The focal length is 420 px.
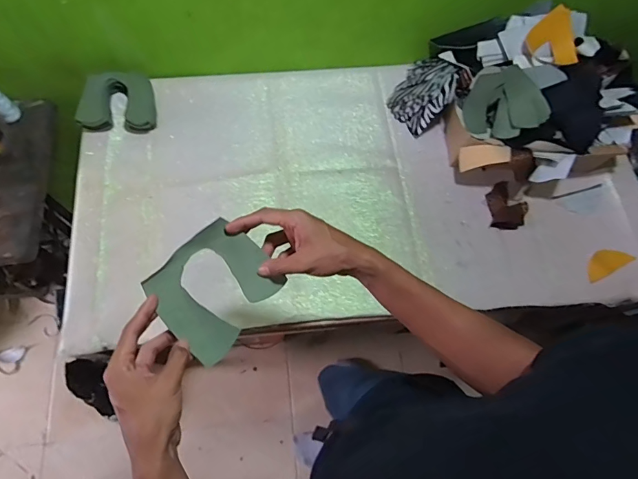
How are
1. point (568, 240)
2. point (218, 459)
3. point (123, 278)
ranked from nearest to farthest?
1. point (123, 278)
2. point (568, 240)
3. point (218, 459)

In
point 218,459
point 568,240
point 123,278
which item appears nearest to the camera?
point 123,278

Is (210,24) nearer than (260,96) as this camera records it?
Yes

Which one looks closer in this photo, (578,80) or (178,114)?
(578,80)

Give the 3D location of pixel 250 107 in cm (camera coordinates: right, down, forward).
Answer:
(-15.8, -30.4, 93.7)

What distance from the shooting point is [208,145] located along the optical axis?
2.977 ft

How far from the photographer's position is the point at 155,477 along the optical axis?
368 millimetres

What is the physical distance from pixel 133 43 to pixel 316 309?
675 mm

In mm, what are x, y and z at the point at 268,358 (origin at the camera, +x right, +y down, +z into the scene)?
(-183, 416, 1471)

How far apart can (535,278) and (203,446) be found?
1125mm

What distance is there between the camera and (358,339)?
4.900ft

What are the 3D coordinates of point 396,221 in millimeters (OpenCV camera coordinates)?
(158, -38, 873)

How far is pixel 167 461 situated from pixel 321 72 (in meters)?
0.867

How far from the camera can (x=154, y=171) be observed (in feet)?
2.862

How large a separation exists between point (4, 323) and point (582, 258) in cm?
179.3

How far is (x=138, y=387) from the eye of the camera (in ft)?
1.280

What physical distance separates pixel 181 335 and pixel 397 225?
0.540 metres

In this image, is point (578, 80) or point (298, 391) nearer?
point (578, 80)

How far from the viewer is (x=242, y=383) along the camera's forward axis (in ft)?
4.652

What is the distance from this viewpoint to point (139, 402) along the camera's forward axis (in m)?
0.384

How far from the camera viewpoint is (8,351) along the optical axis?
4.636 ft

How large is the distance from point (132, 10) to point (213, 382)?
1.106m

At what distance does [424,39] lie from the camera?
95.6cm
